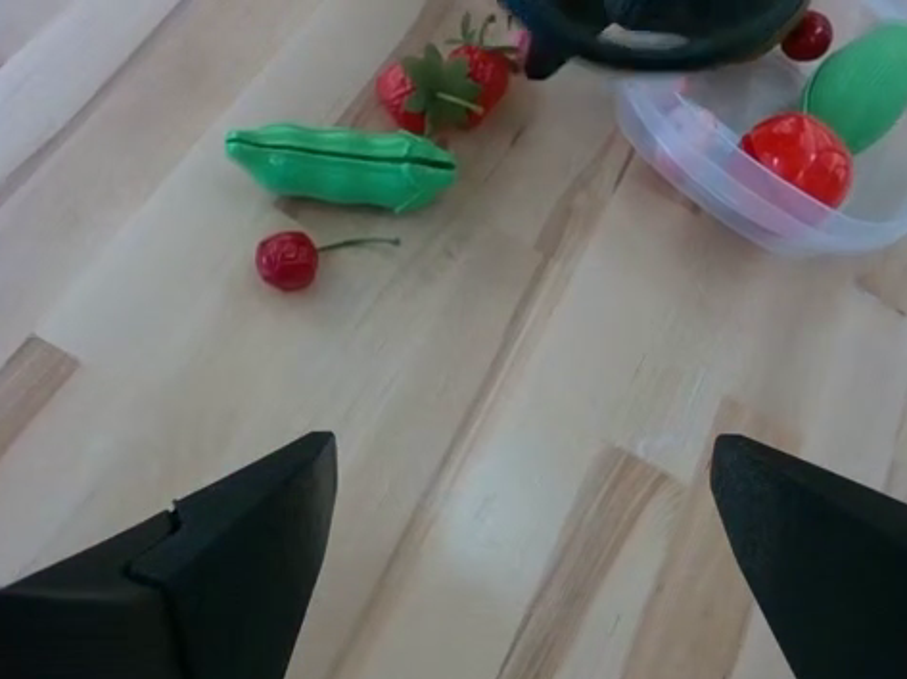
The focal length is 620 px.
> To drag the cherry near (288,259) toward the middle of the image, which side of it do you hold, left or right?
Right
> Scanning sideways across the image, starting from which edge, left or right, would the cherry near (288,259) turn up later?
Right
